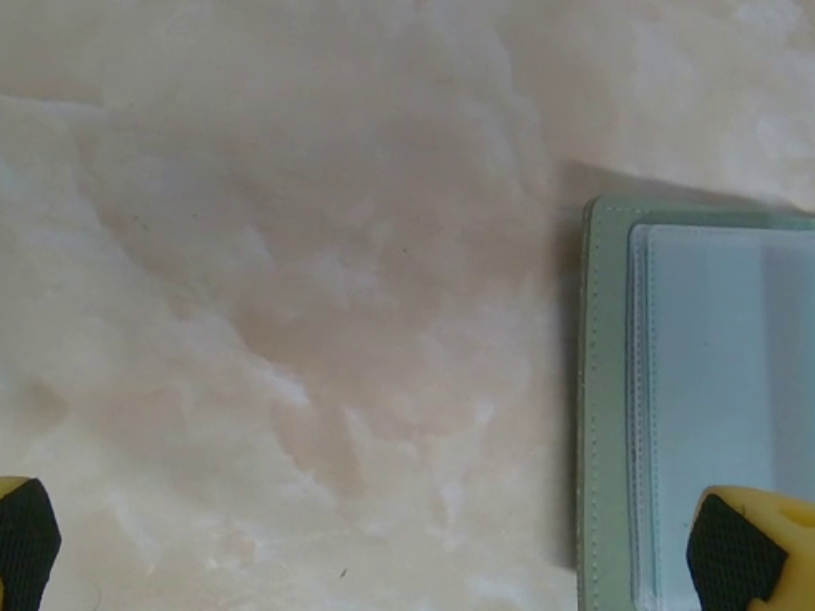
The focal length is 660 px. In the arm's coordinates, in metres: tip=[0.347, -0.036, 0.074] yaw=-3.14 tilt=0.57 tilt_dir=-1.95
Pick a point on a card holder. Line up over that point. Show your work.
Card holder: at (724, 374)
Spot straight below the gripper: (307, 438)
Gap right in the picture: about 0.101 m
Gap up in the picture: about 0.016 m
Picture right, in the arm's axes = (cos(yaw), sin(yaw)) = (cos(-3.14), sin(-3.14)) = (-1.000, -0.002)
Picture up, in the arm's axes = (-sin(yaw), cos(yaw)) = (0.002, -1.000)
Move = gap right * picture right + gap up * picture up = 0.101 * (-1.000, -0.002) + 0.016 * (0.002, -1.000) = (-0.101, -0.016) m
Goal = tip + move = (0.347, -0.036) + (-0.101, -0.016) = (0.246, -0.052) m
Distance to move = sqrt((-0.101)^2 + (-0.016)^2) = 0.102 m
Lined up to begin with (within 0.02 m)? 0.102 >= 0.02, so no
